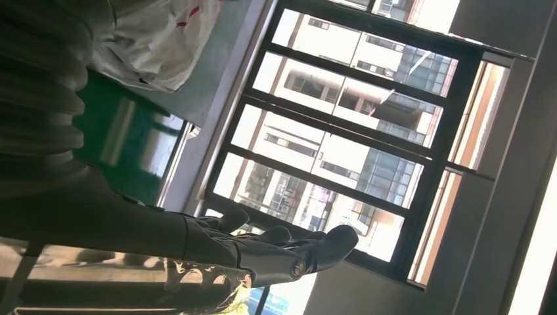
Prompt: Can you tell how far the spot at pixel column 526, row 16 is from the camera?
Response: About 2.41m.

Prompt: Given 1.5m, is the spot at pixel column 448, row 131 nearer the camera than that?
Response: No.

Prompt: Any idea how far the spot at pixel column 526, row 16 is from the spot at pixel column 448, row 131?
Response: About 1.16m.

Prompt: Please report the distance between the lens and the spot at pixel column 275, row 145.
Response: About 2.79m.

